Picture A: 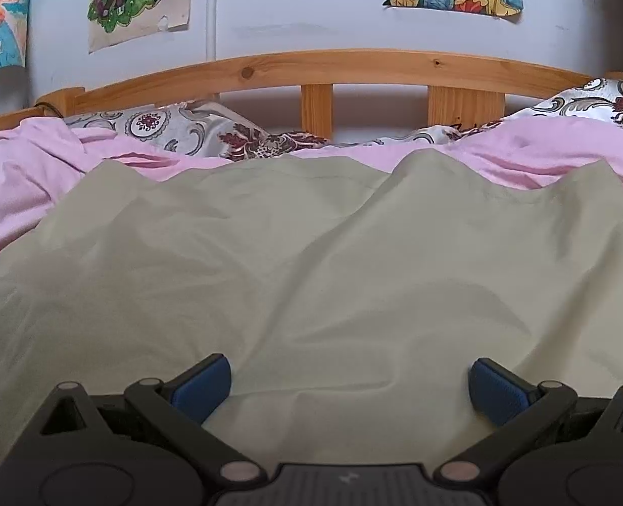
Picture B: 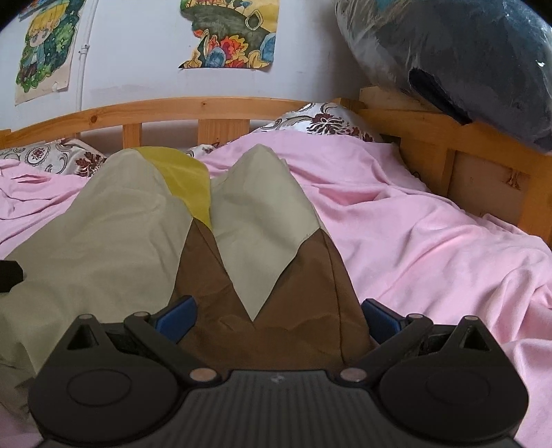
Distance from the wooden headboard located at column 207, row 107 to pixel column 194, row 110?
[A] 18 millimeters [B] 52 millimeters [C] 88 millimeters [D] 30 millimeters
D
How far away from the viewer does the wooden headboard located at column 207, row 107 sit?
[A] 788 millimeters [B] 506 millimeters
B
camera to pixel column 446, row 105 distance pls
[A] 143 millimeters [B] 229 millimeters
B
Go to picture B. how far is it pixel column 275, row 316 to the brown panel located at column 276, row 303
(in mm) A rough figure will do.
8 millimeters
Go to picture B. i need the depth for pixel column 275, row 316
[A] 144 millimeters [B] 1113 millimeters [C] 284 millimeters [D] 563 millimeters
A
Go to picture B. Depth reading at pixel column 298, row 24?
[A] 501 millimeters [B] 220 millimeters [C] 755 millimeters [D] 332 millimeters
A
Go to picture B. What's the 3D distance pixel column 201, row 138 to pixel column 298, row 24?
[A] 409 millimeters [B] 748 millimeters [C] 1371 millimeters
A
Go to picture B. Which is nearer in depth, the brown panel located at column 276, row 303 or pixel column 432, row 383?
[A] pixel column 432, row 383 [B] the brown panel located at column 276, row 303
A
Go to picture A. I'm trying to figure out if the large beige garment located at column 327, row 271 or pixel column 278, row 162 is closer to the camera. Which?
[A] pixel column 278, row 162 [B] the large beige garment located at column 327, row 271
B
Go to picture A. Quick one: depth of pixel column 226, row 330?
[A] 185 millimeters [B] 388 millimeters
A
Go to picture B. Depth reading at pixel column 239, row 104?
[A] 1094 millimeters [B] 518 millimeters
B
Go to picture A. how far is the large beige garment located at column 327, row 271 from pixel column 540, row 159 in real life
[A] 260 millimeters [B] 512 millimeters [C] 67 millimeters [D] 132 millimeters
A
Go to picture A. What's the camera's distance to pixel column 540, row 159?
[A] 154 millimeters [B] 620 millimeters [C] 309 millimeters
C
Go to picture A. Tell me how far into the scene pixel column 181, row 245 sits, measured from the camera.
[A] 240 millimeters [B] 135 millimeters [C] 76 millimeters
A
